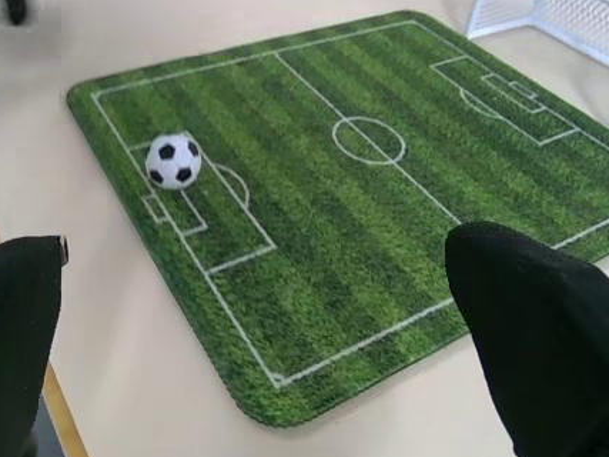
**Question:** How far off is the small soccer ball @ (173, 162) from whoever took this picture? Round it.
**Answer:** Around 23 centimeters

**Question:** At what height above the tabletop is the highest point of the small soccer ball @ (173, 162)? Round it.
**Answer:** Around 2 centimeters

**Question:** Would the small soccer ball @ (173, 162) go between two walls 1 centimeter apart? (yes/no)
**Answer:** No

